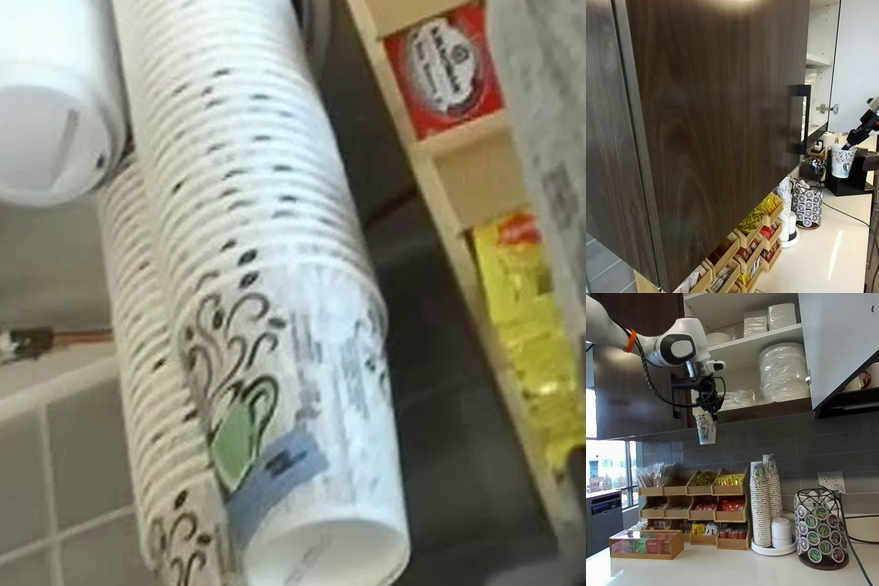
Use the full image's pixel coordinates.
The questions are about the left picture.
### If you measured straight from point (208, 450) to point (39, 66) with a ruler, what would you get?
23.9 centimetres

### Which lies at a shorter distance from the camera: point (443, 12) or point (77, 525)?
point (443, 12)

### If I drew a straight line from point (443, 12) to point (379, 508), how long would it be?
26.5 centimetres

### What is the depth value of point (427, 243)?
86.8 centimetres

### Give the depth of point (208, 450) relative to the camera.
54.2 centimetres

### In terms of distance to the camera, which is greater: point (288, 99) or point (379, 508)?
point (288, 99)

